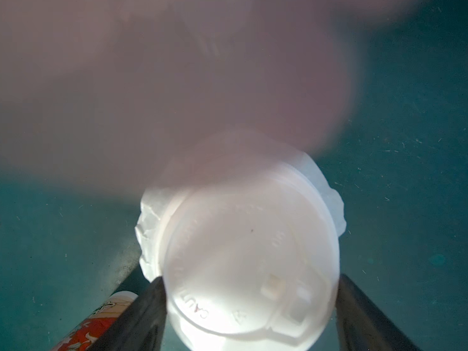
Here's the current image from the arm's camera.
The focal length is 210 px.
Q: Which way is the white plastic lid at pixel (x=236, y=307) from the fingertips, left or right, and how far? In meters, please.
A: 0.004 m to the left, roughly.
